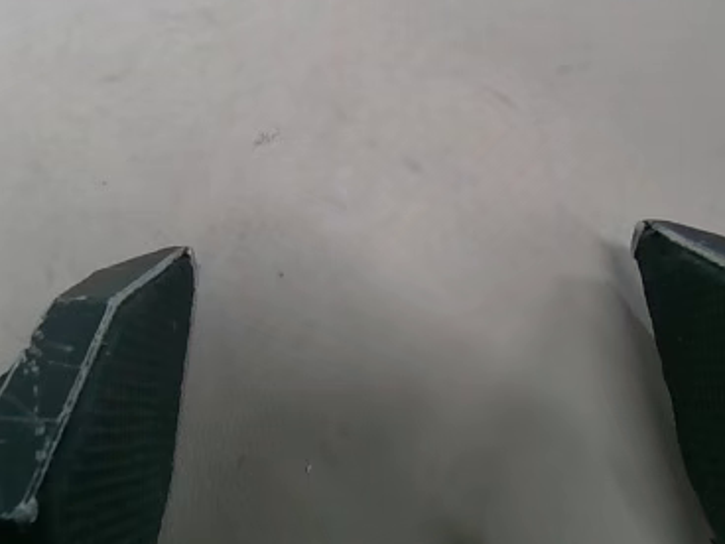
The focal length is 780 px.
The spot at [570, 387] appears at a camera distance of 99 millimeters.
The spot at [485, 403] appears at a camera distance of 98 millimeters.
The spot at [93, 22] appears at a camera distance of 137 millimeters.
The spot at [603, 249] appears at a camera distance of 111 millimeters.
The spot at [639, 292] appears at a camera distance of 107 millimeters.
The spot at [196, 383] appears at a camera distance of 98 millimeters.
